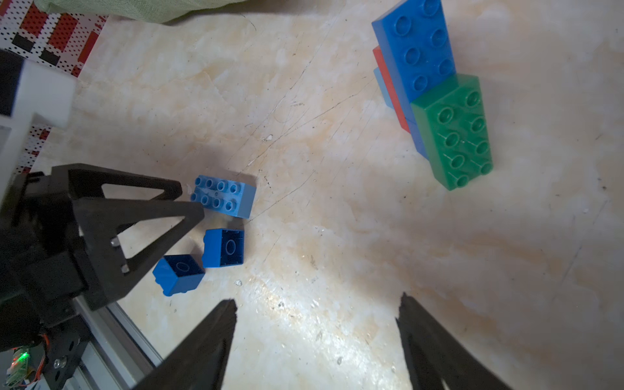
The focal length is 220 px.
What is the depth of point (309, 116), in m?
0.231
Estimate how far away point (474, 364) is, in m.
0.061
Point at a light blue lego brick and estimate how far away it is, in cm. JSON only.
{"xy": [226, 197], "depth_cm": 22.2}
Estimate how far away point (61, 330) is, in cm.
28.0
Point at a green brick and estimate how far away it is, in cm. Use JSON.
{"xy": [449, 114], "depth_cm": 12.9}
